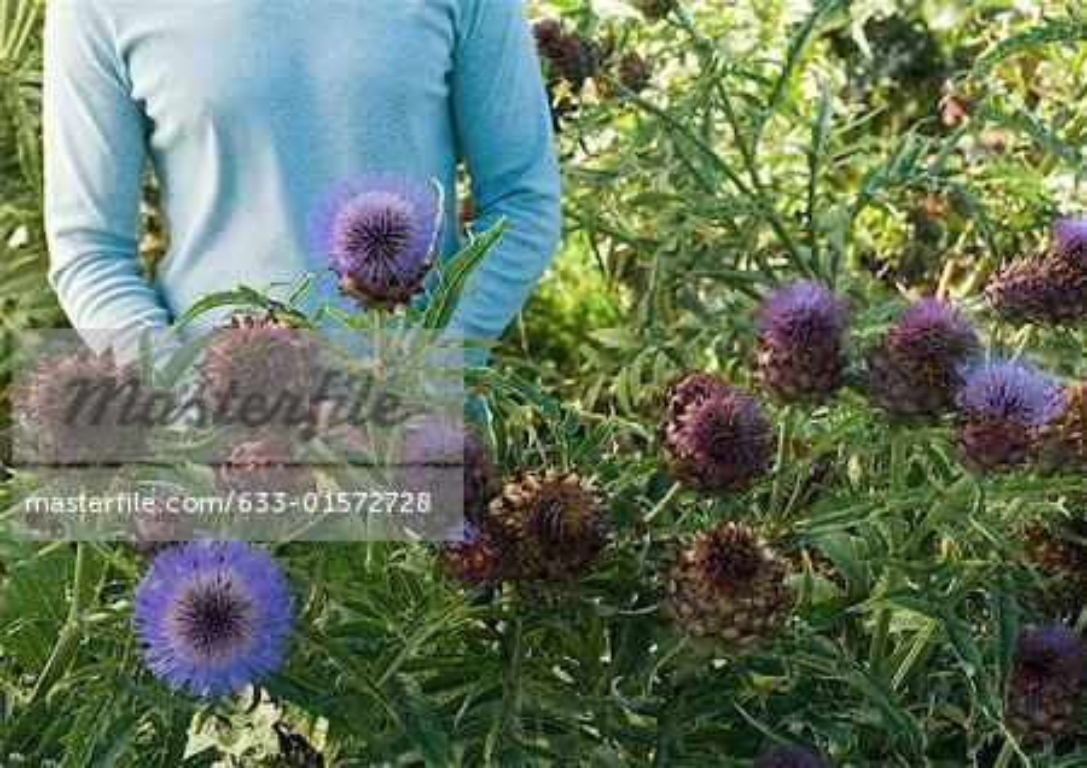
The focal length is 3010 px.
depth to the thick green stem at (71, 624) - 2.36 m.
